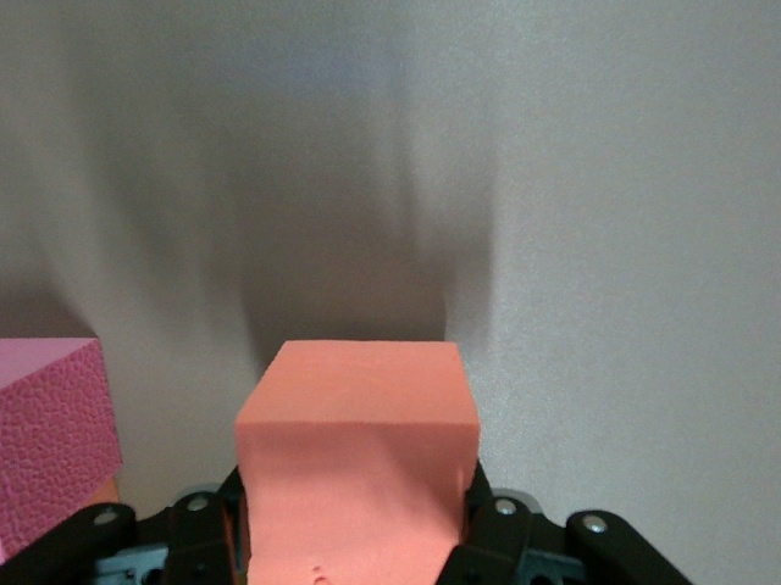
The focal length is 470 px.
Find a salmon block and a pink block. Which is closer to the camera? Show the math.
Salmon block: pixel (359, 432), depth ≈ 11.6 cm
Pink block: pixel (57, 432), depth ≈ 16.7 cm
Compare the depths: 11.6 < 16.7
Answer: salmon block
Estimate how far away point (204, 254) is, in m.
0.18
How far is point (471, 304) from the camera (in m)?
0.18
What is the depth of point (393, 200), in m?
0.17
